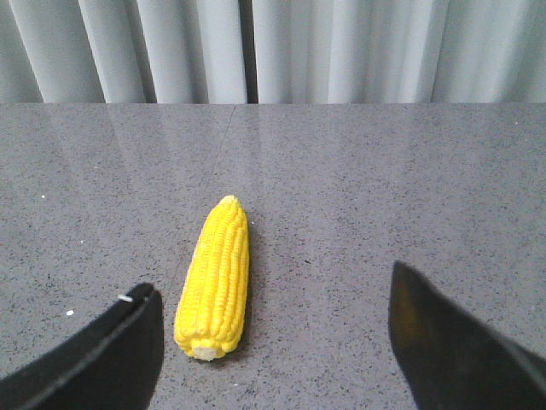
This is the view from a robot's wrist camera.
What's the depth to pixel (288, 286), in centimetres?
~37.6 centimetres
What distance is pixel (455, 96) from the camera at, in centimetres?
~67.9 centimetres
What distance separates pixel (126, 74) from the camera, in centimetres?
~69.9 centimetres
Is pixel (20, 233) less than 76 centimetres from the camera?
yep
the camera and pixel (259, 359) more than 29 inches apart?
nope
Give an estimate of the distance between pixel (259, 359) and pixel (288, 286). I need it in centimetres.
~7.4 centimetres
